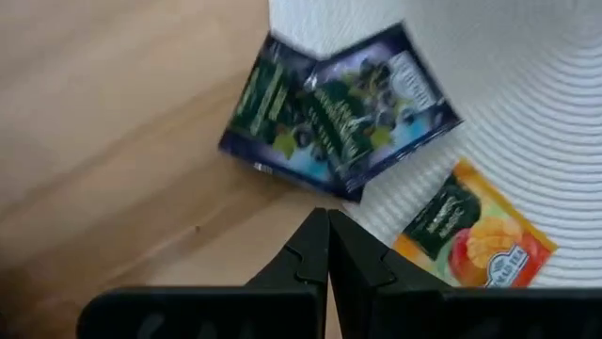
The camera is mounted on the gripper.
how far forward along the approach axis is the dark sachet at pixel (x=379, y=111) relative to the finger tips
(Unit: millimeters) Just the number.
63
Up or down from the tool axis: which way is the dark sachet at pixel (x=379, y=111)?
up
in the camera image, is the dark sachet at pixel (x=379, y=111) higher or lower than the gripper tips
higher
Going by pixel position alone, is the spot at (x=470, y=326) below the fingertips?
yes
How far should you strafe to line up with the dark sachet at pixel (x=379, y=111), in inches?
right: 1.1
